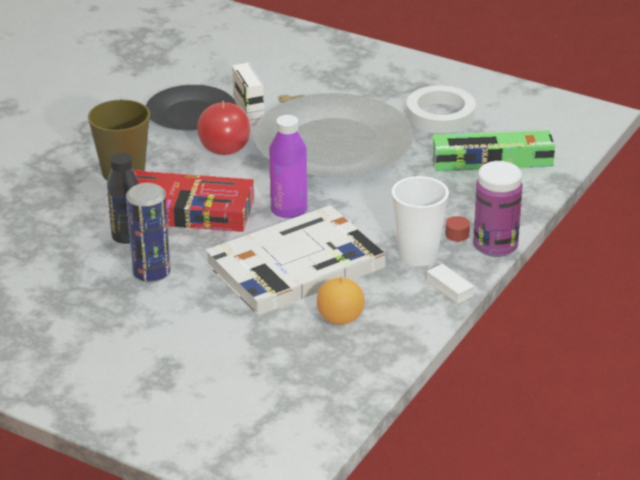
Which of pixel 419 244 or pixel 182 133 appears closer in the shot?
pixel 419 244

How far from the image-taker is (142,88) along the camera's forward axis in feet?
9.312

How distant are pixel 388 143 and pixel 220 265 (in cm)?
41.4

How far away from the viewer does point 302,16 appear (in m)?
4.932

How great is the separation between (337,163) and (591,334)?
4.135ft

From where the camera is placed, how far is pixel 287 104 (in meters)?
2.758

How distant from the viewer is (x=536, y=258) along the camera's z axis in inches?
155.81

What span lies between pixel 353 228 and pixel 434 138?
0.253 meters

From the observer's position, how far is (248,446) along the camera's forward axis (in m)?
2.120

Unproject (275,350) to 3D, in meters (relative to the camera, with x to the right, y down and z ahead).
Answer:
(-0.058, 0.144, 2.274)

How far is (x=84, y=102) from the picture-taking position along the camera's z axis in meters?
2.802

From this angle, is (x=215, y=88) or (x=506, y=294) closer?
(x=215, y=88)

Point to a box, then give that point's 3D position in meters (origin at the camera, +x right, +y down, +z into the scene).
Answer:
[248, 91], at (-0.111, -0.230, 2.702)

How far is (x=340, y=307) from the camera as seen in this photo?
2280 mm

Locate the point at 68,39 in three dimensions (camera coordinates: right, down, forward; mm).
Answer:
(-429, -342, 2977)

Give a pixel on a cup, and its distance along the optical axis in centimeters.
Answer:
[419,218], 237.0 centimeters

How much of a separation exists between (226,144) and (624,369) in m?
1.332

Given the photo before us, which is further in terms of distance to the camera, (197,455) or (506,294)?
(506,294)

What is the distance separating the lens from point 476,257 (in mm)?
2443
